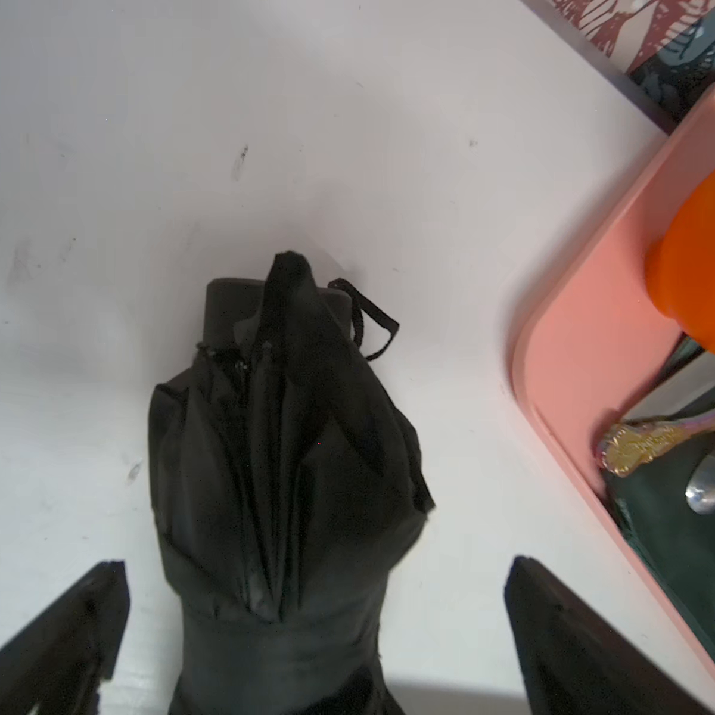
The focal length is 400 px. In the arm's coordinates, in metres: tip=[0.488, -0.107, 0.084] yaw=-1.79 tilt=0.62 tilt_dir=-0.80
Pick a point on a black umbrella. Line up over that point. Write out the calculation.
Black umbrella: pixel (291, 500)
Going straight down, the gripper lands at: (308, 562)
Gap right in the image ≈ -0.003 m
Gap up in the image ≈ 0.015 m
Image right, in the arm's axes = (cos(yaw), sin(yaw)) = (cos(-1.79), sin(-1.79)) = (-0.217, -0.976)
Image up, in the arm's axes = (-sin(yaw), cos(yaw)) = (0.976, -0.217)
Move = gap right · image right + gap up · image up = -0.003 · (-0.217, -0.976) + 0.015 · (0.976, -0.217) = (0.015, 0.000) m
Target = tip + move = (0.488, -0.107) + (0.015, 0.000) = (0.503, -0.107) m
Distance to move = √(0.015² + 0.000²) = 0.015 m
Lined up before moving (within 0.02 m)? 0.015 < 0.02, so yes
